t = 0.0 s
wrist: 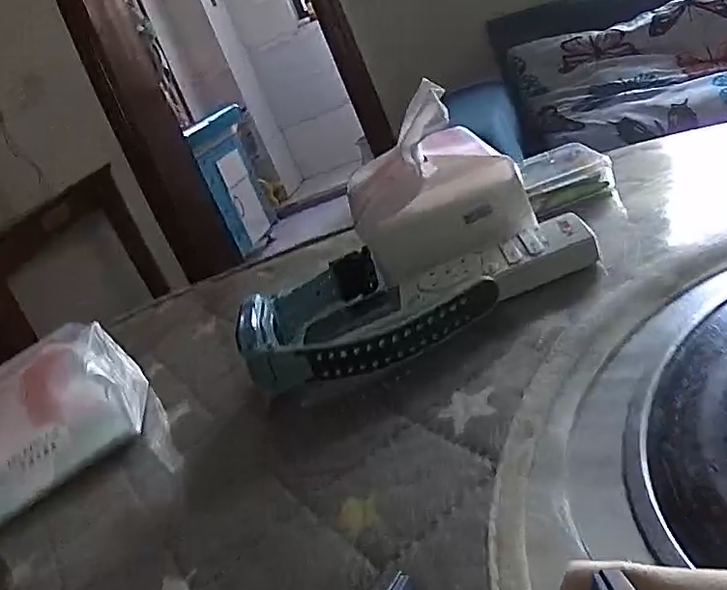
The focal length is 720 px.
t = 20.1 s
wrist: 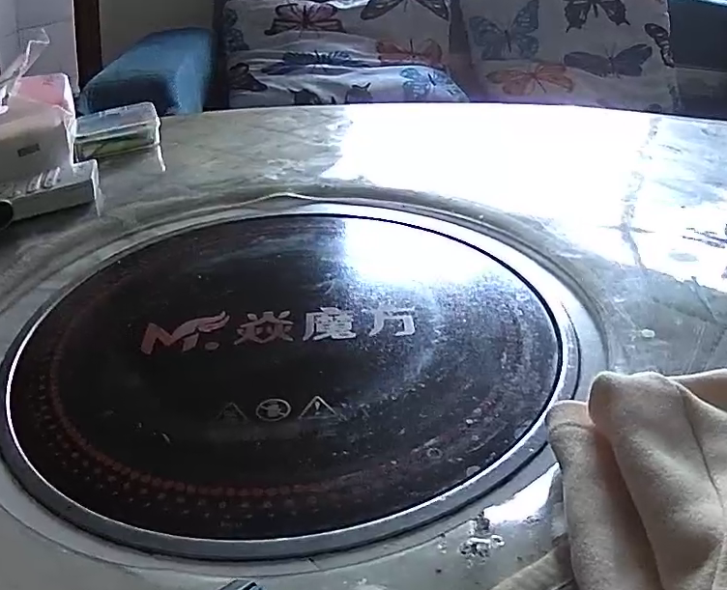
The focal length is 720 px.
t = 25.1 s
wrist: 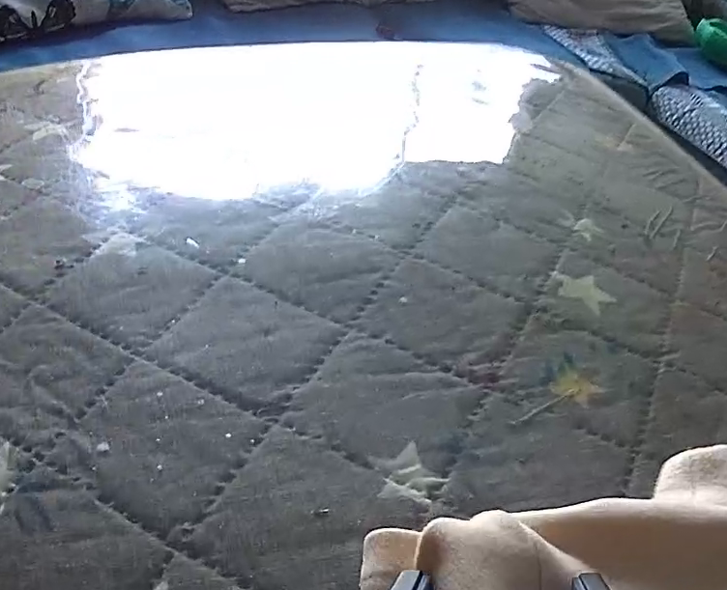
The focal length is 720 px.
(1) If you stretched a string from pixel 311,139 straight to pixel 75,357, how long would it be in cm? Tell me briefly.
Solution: Straight-line distance, pixel 311,139 to pixel 75,357: 18.1 centimetres.
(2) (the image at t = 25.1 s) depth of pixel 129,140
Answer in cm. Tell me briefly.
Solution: Pixel 129,140 lies at roughly 34.7 centimetres from the camera.
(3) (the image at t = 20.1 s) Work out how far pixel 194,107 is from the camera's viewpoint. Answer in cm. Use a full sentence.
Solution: Judging by eye, pixel 194,107 is 149.4 centimetres from the camera.
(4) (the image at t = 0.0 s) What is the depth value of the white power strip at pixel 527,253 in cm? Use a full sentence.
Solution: The depth of the white power strip at pixel 527,253 is 32.2 centimetres.
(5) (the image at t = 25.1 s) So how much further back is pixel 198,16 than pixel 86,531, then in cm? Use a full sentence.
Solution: Seen from the camera, pixel 198,16 lies further off than pixel 86,531 by about 128.8 centimetres.
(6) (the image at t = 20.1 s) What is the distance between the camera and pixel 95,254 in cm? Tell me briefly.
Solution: Along the camera's viewing axis, pixel 95,254 is 35.1 centimetres out.
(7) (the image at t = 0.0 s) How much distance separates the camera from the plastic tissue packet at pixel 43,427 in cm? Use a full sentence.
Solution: The distance from the camera to the plastic tissue packet at pixel 43,427 is 34.9 centimetres.
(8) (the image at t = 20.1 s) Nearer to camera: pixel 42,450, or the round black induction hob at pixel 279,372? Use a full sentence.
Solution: Of the two, pixel 42,450 and the round black induction hob at pixel 279,372, the one nearest the camera is pixel 42,450.
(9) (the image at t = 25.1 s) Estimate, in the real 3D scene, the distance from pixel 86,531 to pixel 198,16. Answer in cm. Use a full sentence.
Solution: Taking depth into account, pixel 86,531 and pixel 198,16 are 148.2 centimetres apart.
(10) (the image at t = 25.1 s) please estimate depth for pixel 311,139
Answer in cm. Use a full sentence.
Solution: Judging by eye, pixel 311,139 is 36.4 centimetres from the camera.
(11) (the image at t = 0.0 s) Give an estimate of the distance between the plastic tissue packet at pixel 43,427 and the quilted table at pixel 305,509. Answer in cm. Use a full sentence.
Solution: In the real scene, the plastic tissue packet at pixel 43,427 and the quilted table at pixel 305,509 are separated by 18.0 centimetres, point to point.
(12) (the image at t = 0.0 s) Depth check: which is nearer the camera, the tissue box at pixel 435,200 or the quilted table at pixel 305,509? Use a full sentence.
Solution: Weighing the tissue box at pixel 435,200 against the quilted table at pixel 305,509 for camera distance, the nearer is the quilted table.
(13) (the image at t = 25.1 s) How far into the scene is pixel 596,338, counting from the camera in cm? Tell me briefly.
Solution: The scene depth at pixel 596,338 is 26.7 centimetres.
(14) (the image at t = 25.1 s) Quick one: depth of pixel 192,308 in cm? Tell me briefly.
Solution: The camera sees pixel 192,308 at a depth of 25.2 centimetres.
